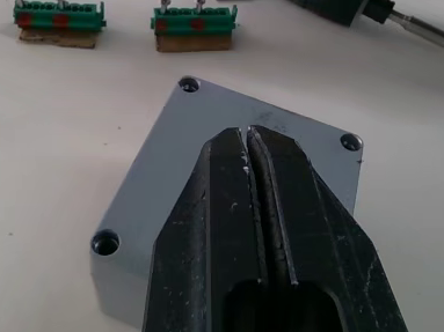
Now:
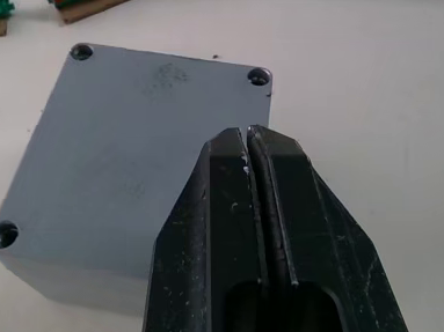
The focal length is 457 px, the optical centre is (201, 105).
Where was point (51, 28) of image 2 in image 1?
[140, 52]
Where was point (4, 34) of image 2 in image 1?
[92, 47]
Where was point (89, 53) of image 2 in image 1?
[196, 87]
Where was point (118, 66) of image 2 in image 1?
[223, 105]
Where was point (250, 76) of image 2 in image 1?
[342, 140]
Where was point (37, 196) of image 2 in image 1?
[139, 211]
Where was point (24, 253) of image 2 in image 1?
[123, 264]
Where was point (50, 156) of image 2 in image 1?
[154, 176]
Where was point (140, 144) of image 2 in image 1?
hidden
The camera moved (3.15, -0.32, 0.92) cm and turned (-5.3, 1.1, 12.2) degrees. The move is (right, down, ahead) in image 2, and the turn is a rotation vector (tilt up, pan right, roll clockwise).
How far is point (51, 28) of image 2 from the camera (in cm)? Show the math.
Match in image 1: (140, 52)
Lens distortion: small
Corrected for the turn = (140, 52) rotated by (5.3, -1.1, -12.2) degrees = (116, 24)
Disparity in x = 116 - 51 = 65 px
Pixels from centre = 116 - 201 = -85 px
Depth = (focal length × move right - pixels from centre × move ahead) / disparity = (457 × 3.15 - (-85) × 0.92) / 65 = (1439.55 - (-78.2)) / 65 = 1517.75 / 65 = 23.4 cm
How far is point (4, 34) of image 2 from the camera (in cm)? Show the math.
Match in image 1: (92, 47)
Lens distortion: small
Corrected for the turn = (92, 47) rotated by (5.3, -1.1, -12.2) degrees = (67, 29)
Disparity in x = 67 - 4 = 63 px
Pixels from centre = 67 - 201 = -134 px
Depth = (focal length × move right - pixels from centre × move ahead) / disparity = (457 × 3.15 - (-134) × 0.92) / 63 = (1439.55 - (-123.28)) / 63 = 1562.83 / 63 = 24.8 cm
